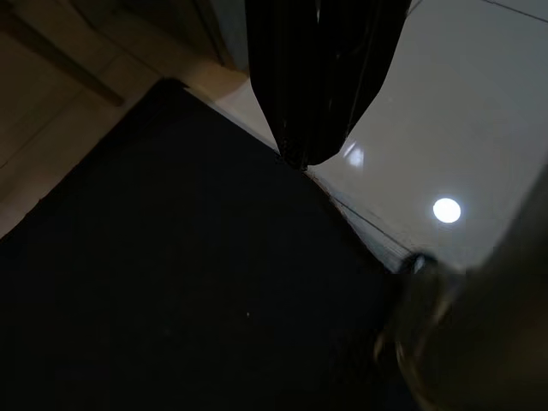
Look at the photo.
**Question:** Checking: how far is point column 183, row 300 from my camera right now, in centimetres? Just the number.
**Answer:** 62.0

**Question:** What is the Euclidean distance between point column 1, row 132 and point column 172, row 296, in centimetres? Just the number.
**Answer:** 71.1

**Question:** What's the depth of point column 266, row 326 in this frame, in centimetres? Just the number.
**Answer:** 58.0

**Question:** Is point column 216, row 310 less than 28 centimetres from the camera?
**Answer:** no

